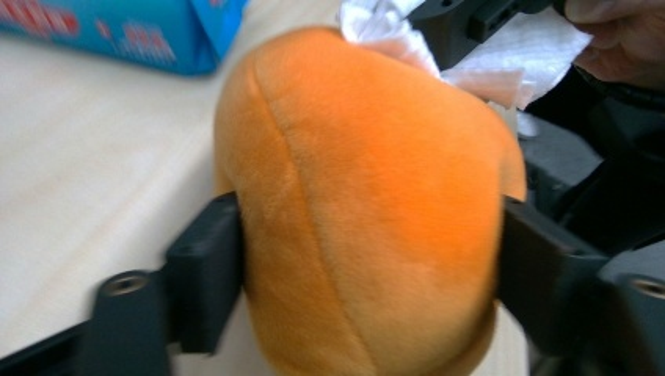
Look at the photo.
Depth of the spot at (618, 63) from the viewer?
=> From the viewpoint of this photo, the spot at (618, 63) is 180 millimetres away.
Distance of the plush toy at (369, 204) relative to the spot at (234, 268)?
=> Taking depth into account, the spot at (234, 268) and the plush toy at (369, 204) are 36 millimetres apart.
I need to know: is the plush toy at (369, 204) over 28 millimetres from the camera? Write 1 for yes and 0 for no.
=> 1
Find the depth of the spot at (642, 220).
=> As far as I can tell, the spot at (642, 220) is 324 millimetres from the camera.
